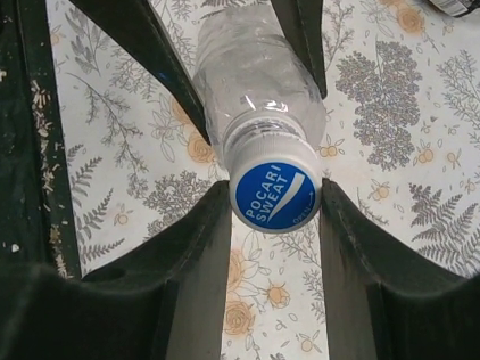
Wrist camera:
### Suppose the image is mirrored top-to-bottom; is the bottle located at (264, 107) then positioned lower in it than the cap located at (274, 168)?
yes

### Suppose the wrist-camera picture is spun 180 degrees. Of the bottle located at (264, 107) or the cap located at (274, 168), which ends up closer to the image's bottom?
the bottle

